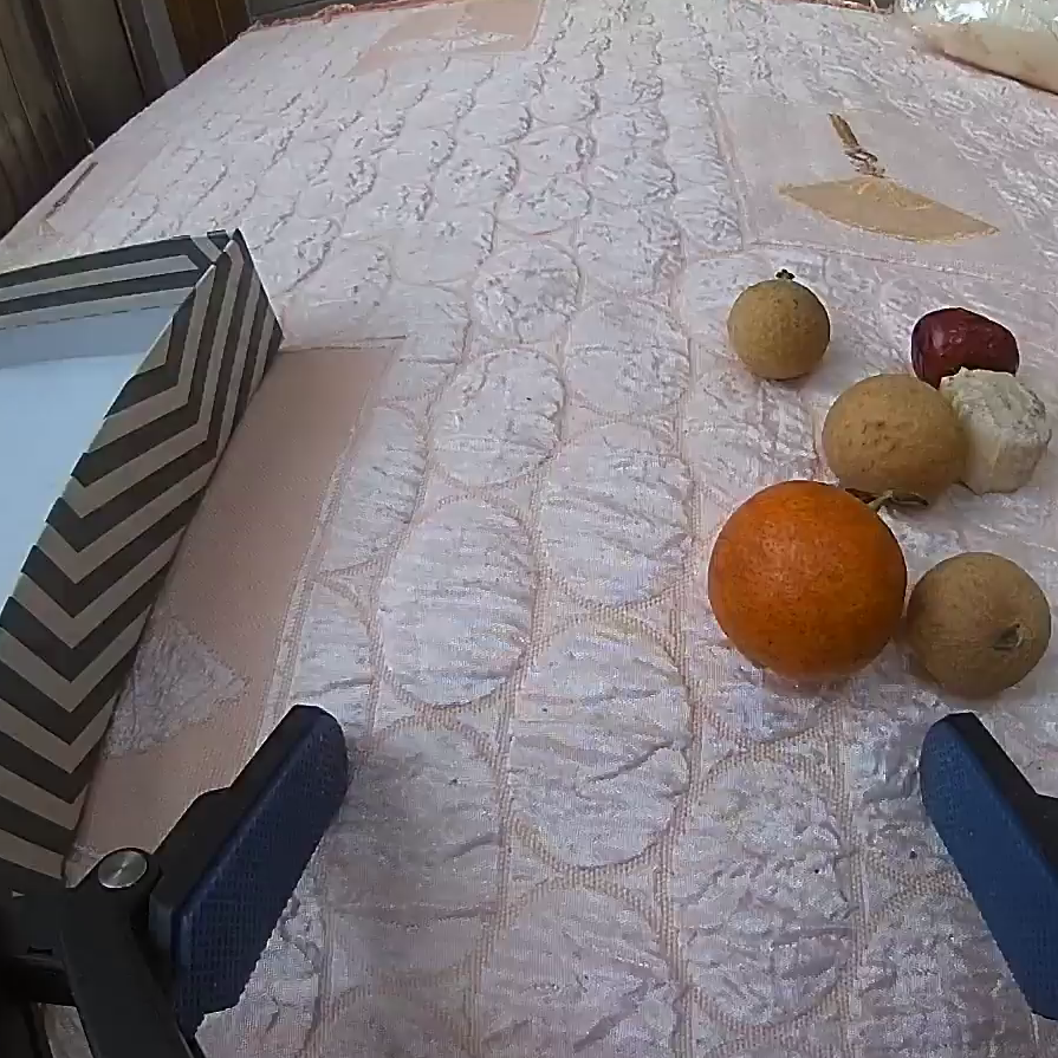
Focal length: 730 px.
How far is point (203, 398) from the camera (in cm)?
14.2
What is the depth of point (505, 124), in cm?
25.6
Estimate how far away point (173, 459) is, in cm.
13.3
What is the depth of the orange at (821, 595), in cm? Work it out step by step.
True span ≈ 3.1 cm
Edge pixels: (736, 510), (879, 653)
Span in the image = √((879 - 736)² + (653 - 510)²) = 202 px
Distance from the camera = focal length · true span / span in the image = 730 · 3.1 / 202 = 11.2 cm
